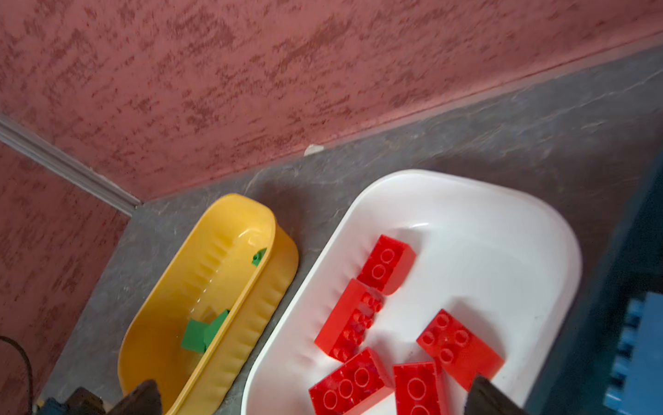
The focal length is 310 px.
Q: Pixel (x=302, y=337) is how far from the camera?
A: around 271 millimetres
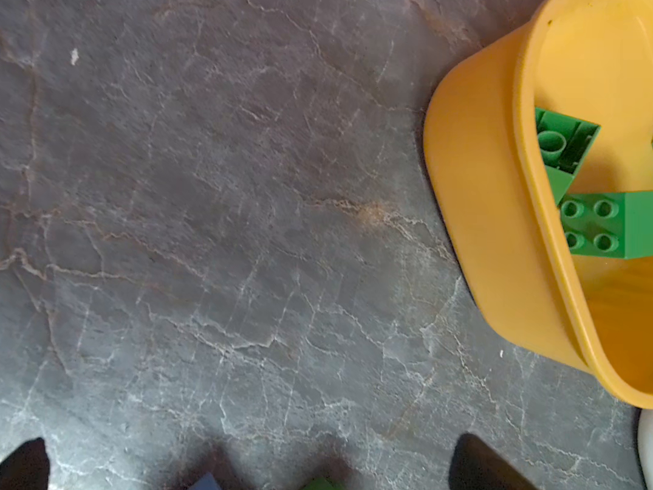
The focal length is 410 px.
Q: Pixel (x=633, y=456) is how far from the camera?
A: around 307 millimetres
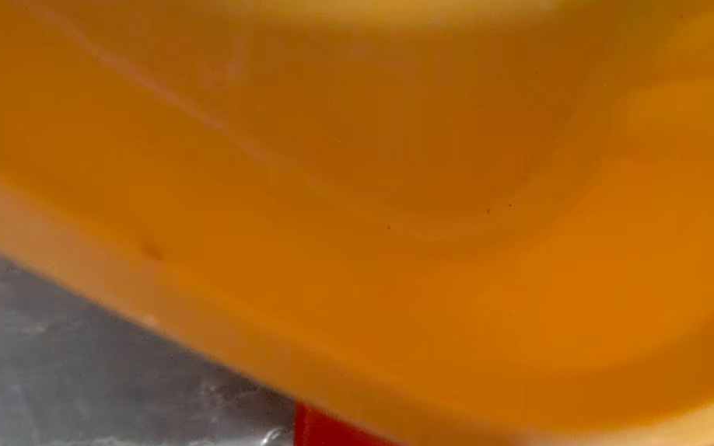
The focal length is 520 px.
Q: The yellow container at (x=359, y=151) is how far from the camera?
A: around 109 millimetres
